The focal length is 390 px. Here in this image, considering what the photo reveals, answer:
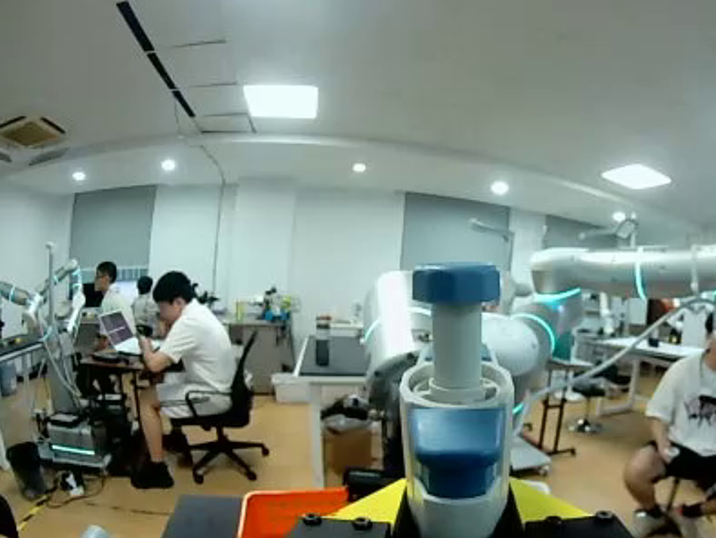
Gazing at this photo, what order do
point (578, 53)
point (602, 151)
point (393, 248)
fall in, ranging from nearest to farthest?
point (578, 53) → point (602, 151) → point (393, 248)

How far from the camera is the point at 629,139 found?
2.743 meters

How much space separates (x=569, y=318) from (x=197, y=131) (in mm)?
3853

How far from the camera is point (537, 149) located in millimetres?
3547

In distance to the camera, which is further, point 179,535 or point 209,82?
point 209,82

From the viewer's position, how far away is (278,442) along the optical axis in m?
2.632

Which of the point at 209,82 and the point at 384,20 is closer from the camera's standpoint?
the point at 384,20

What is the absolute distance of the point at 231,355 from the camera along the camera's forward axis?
85.67 inches

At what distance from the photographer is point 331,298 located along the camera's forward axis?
5.374m

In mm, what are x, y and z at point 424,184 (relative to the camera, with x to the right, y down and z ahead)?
(850, -1154, 5098)

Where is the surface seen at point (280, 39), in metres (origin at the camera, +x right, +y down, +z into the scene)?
(-0.568, -1.448, 2.096)

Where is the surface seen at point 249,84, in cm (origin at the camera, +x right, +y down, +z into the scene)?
(-89.7, -142.6, 266.7)

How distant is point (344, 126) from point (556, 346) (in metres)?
2.718

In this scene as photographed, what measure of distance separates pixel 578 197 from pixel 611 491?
13.418ft

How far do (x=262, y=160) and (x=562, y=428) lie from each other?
421.3 cm

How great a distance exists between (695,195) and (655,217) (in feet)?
4.057

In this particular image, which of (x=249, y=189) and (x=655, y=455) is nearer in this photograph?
(x=655, y=455)

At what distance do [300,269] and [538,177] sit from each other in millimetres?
3294

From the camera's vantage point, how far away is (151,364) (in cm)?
183.8

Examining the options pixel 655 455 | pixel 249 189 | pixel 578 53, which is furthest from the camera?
pixel 249 189

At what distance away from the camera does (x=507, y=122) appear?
10.111 feet

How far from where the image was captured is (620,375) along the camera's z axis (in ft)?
12.131

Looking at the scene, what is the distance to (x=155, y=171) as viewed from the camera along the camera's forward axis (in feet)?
14.674
